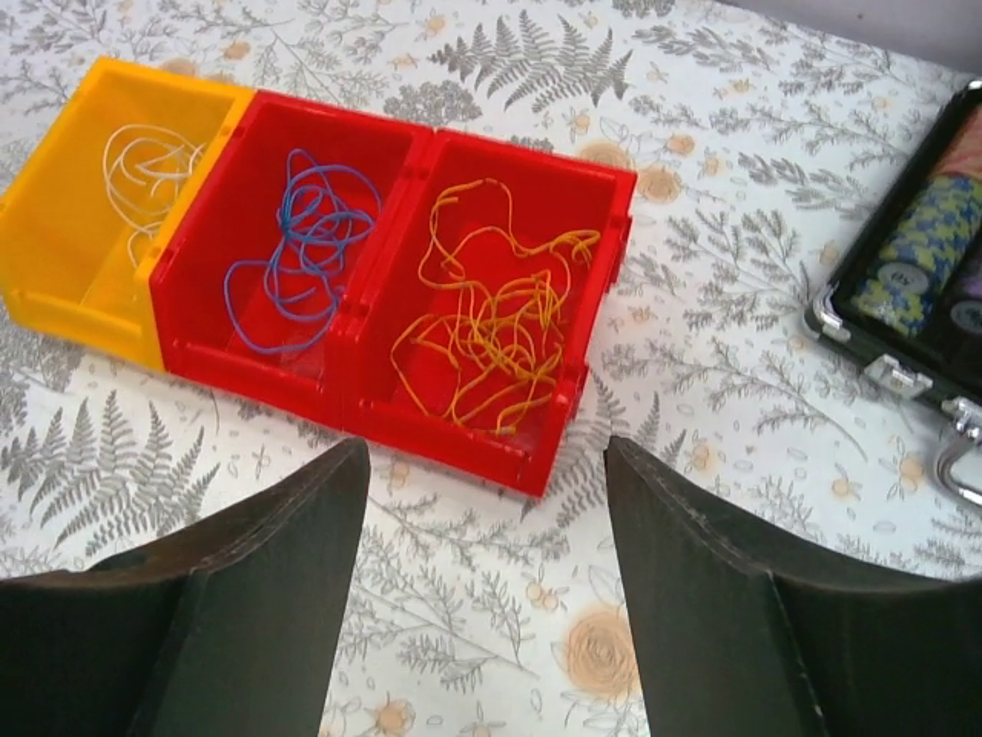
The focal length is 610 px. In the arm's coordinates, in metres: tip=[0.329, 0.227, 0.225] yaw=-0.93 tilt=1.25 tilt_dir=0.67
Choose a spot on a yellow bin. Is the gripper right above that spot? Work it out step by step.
Yellow bin: pixel (97, 203)
Where the gripper would land: (525, 545)
Gap right in the image ≈ -0.289 m
Gap up in the image ≈ 0.223 m
Image right, in the arm's axes = (cos(yaw), sin(yaw)) = (cos(-0.93), sin(-0.93)) = (0.598, -0.802)
Image up, in the arm's axes = (-sin(yaw), cos(yaw)) = (0.802, 0.598)
Move = gap right * image right + gap up * image up = -0.289 * (0.598, -0.802) + 0.223 * (0.802, 0.598) = (0.006, 0.365) m
New position = tip + move = (0.329, 0.227) + (0.006, 0.365) = (0.335, 0.592) m
Distance to move = sqrt(0.006^2 + 0.365^2) = 0.365 m
Lined up (within 0.02 m)? 0.365 >= 0.02, so no
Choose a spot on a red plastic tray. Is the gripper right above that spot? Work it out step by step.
Red plastic tray: pixel (230, 226)
Where the gripper would land: (525, 545)
Gap right in the image ≈ -0.175 m
Gap up in the image ≈ 0.183 m
Image right, in the arm's axes = (cos(yaw), sin(yaw)) = (cos(-0.93), sin(-0.93)) = (0.598, -0.802)
Image up, in the arm's axes = (-sin(yaw), cos(yaw)) = (0.802, 0.598)
Move = gap right * image right + gap up * image up = -0.175 * (0.598, -0.802) + 0.183 * (0.802, 0.598) = (0.042, 0.250) m
New position = tip + move = (0.329, 0.227) + (0.042, 0.250) = (0.371, 0.477) m
Distance to move = sqrt(0.042^2 + 0.250^2) = 0.254 m
Lined up (within 0.02 m)? 0.254 >= 0.02, so no
